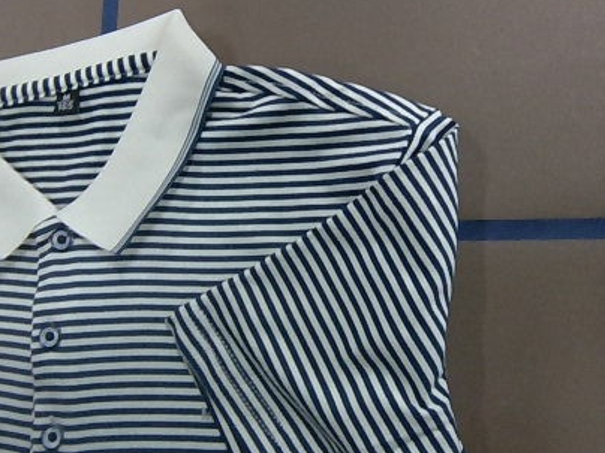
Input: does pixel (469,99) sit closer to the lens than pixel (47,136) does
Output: yep
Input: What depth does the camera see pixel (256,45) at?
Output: Close to 36.5 cm.
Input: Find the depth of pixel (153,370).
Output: Approximately 35.3 cm.
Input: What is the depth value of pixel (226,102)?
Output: Roughly 35.7 cm from the viewpoint.
